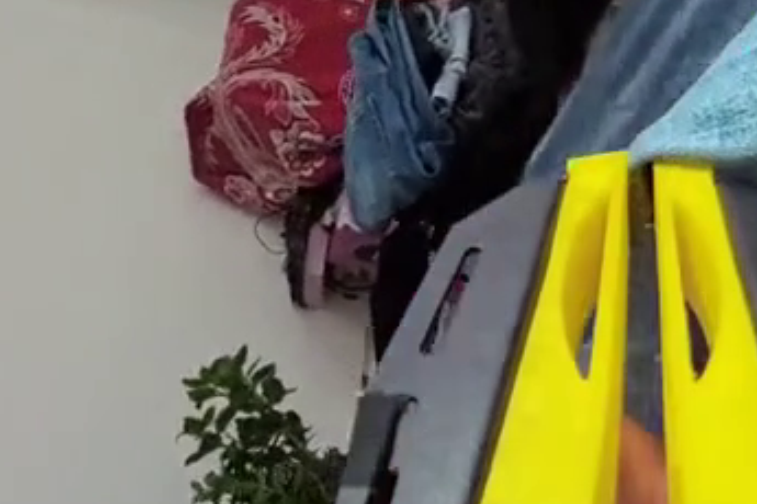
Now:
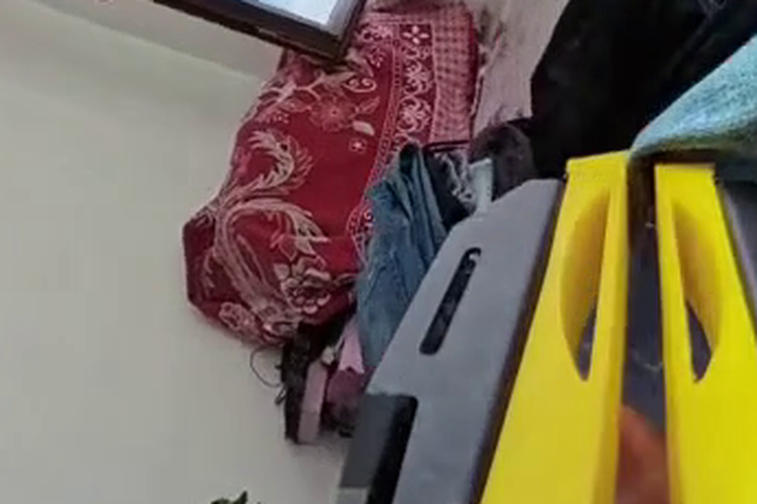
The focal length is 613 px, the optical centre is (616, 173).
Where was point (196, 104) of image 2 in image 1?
out of view
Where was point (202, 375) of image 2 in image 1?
[207, 248]
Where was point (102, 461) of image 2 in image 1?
[116, 339]
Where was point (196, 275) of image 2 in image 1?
[199, 152]
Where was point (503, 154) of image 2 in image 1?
[481, 3]
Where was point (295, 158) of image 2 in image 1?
[287, 28]
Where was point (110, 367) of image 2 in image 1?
[120, 248]
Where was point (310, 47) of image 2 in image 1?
out of view
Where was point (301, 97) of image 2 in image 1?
out of view
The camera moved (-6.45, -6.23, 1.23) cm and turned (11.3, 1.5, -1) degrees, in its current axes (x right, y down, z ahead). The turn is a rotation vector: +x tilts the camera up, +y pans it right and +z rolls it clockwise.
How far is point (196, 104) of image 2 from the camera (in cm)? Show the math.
Match in image 1: out of view, so can't triangulate
Estimated depth ≈ 183.5 cm
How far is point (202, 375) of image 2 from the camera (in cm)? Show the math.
Match in image 1: (207, 248)
Lens distortion: too large to triangulate
Estimated depth ≈ 130.7 cm
